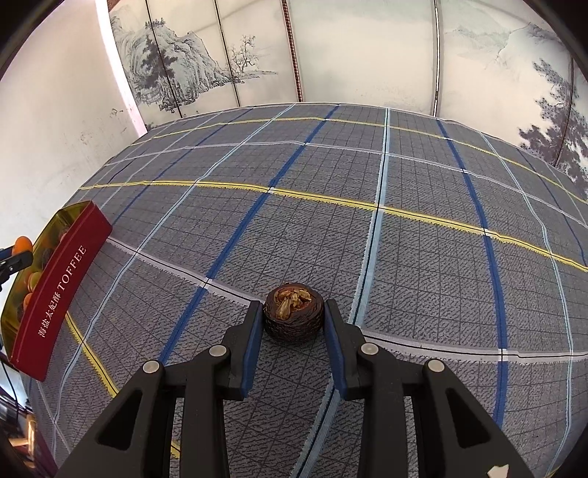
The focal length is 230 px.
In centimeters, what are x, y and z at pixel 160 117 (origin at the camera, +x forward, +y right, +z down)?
(124.7, -98.0, -98.1)

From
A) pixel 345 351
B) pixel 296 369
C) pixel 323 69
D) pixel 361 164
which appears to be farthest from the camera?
pixel 323 69

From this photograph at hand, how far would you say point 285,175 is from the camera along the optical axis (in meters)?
0.23

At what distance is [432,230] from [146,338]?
235 mm

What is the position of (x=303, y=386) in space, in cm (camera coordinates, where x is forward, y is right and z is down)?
(10.5, 0.6, 7.2)

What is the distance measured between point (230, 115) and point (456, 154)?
1.570 ft

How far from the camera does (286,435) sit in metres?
0.09

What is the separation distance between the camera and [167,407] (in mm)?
57

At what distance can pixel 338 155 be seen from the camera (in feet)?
0.82

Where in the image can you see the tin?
(55, 294)

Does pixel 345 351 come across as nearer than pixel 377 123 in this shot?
Yes

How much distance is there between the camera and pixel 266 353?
4.70 inches

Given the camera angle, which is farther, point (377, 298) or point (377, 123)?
point (377, 123)

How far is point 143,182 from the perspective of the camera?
29.7 cm

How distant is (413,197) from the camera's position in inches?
7.37

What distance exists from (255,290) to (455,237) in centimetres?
16.1

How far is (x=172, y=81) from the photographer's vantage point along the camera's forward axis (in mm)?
985

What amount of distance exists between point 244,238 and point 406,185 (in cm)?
16.2
